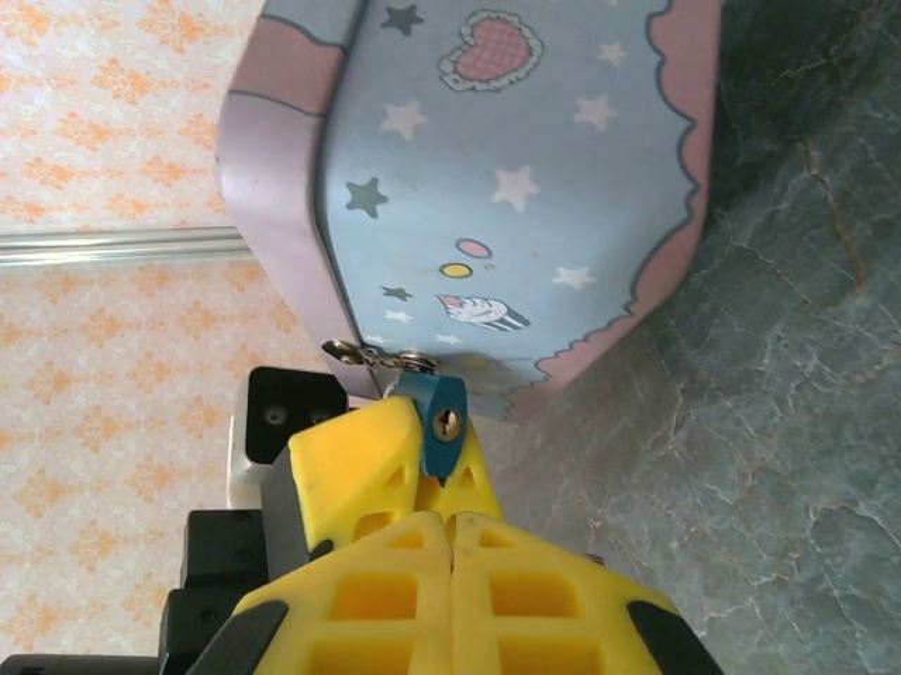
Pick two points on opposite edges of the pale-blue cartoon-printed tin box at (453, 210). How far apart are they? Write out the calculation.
True span ≈ 7.2 cm
Opposite edges: (228, 210), (706, 210)
Span in pixels = 706 - 228 = 478 px
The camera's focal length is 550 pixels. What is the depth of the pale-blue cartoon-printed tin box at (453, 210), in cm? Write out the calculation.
Distance from the camera = focal length * true span / span in pixels = 550 * 7.2 / 478 = 8.3 cm
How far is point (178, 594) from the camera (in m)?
0.158
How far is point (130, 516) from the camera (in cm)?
68.2
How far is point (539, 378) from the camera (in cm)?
14.7
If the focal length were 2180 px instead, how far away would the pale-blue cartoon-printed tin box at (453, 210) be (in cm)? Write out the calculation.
Distance from the camera = focal length * true span / span in pixels = 2180 * 7.2 / 478 = 32.8 cm
